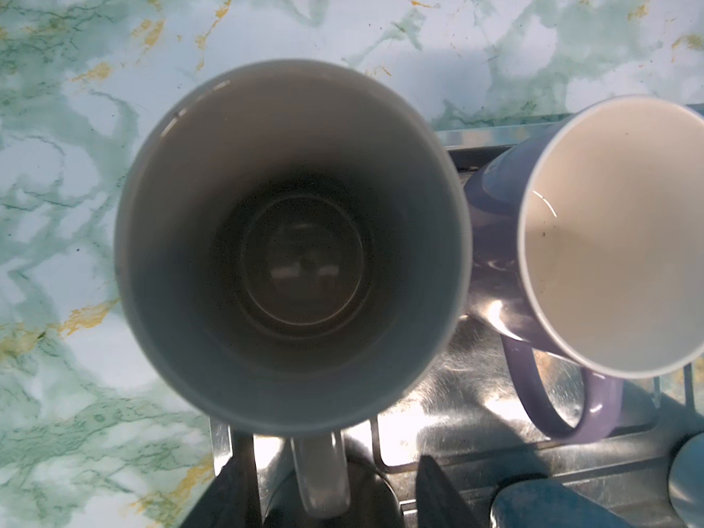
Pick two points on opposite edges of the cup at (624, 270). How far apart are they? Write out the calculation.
True size ≈ 8.8 cm
Endpoints: (545, 132), (679, 367)
Size in the image = √((679 - 545)² + (367 - 132)²) = 271 px
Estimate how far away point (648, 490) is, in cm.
21.9
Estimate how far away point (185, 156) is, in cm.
8.8
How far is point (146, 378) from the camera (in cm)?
18.9
